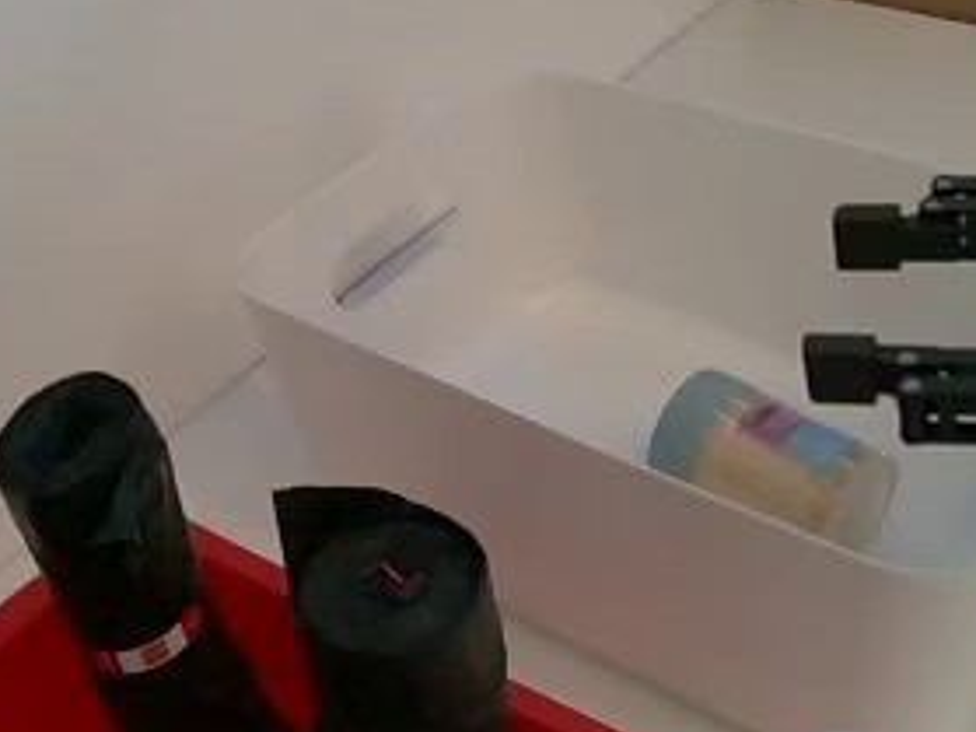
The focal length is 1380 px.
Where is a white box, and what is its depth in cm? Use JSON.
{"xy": [481, 316], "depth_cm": 64.5}
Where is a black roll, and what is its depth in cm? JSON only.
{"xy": [397, 607], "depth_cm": 31.3}
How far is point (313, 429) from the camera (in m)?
0.530
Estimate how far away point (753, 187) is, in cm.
56.9
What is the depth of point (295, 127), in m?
0.635
